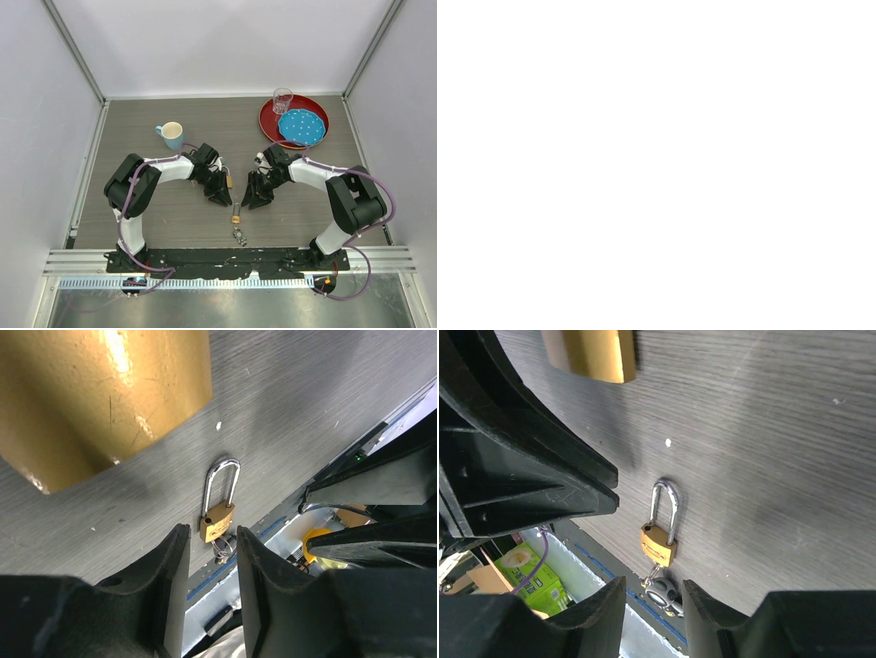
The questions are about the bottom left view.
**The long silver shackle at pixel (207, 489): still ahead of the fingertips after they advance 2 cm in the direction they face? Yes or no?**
yes

